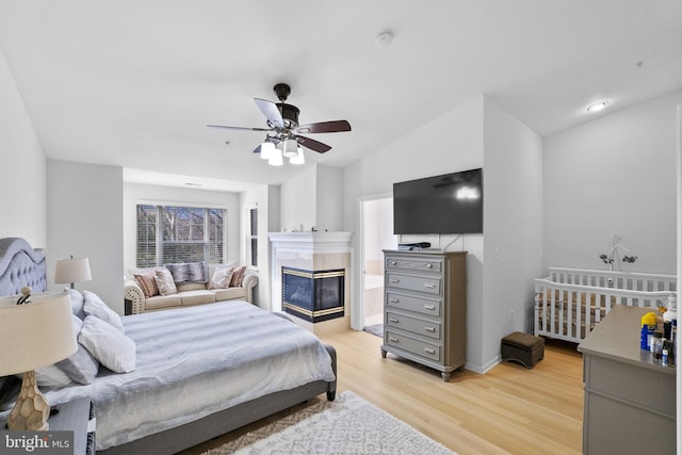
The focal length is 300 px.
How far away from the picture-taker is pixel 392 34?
2.21 meters

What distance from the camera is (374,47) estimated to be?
7.63 feet

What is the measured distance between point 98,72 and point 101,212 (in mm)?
2534

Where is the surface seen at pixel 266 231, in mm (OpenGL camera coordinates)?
(-1349, -78, -5555)

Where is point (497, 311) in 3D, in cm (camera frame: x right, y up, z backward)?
(174, -94, -341)

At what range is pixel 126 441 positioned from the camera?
1.68 meters

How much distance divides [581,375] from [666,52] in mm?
3145

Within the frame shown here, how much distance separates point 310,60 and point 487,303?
2903 mm

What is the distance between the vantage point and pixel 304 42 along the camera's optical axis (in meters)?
2.19

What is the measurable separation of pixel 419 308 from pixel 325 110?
2313mm

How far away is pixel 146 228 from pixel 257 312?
4.00 m

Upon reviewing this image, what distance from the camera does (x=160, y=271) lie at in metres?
5.41

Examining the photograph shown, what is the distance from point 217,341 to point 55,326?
1.41 m

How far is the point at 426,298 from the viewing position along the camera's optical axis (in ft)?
10.4

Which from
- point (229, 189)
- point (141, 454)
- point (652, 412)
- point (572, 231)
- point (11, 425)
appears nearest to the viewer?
point (11, 425)

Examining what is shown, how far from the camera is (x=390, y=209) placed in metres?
6.67

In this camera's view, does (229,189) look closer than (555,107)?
No

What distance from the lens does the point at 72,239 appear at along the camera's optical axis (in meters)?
3.98

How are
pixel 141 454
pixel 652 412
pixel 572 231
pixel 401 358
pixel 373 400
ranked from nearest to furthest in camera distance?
pixel 652 412, pixel 141 454, pixel 373 400, pixel 401 358, pixel 572 231

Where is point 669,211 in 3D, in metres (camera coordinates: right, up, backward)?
(3.98, 0.19, -3.69)

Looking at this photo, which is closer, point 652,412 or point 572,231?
point 652,412

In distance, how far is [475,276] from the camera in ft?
10.6

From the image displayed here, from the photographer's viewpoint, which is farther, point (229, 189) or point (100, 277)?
point (229, 189)
